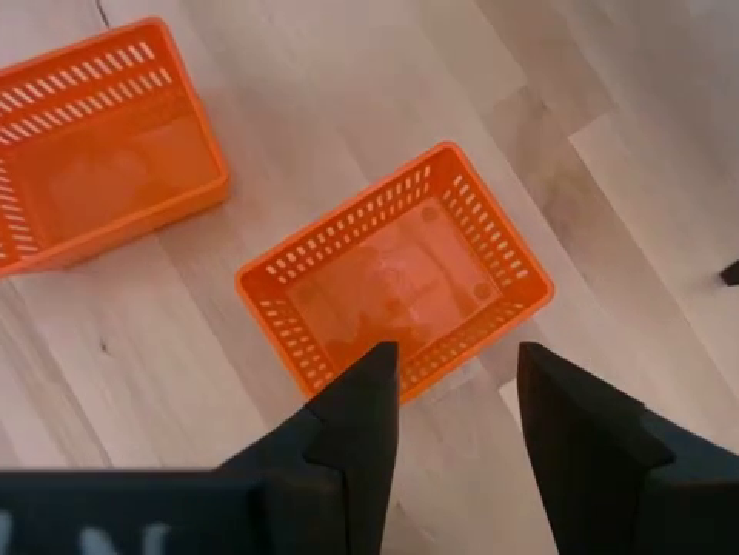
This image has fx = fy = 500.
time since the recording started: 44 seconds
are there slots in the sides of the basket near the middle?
yes, there are
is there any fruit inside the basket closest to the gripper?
no, that basket is empty.
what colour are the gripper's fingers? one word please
black
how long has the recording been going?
it's been going for 44 seconds.
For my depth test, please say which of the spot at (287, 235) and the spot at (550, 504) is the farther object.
spot at (287, 235)
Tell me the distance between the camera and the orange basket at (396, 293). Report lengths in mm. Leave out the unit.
342
